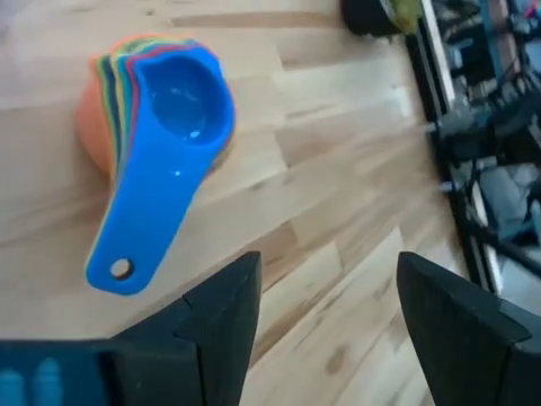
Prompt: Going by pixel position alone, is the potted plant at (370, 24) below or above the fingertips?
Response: above

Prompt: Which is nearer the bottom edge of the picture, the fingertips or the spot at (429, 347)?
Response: the spot at (429, 347)

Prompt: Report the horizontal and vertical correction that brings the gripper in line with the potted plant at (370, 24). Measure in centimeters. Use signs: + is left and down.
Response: -7.4, -11.4

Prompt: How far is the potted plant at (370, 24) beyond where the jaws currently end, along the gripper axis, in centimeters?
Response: 40.2

